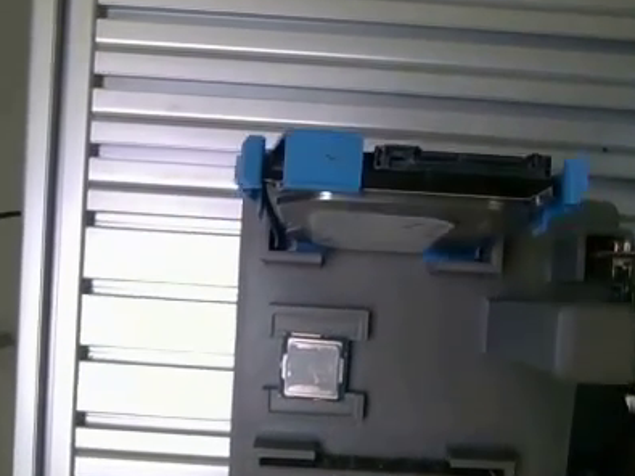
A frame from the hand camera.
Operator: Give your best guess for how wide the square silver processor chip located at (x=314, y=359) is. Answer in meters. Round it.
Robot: about 0.03 m
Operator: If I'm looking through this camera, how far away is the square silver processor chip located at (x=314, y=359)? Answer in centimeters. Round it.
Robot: about 35 cm
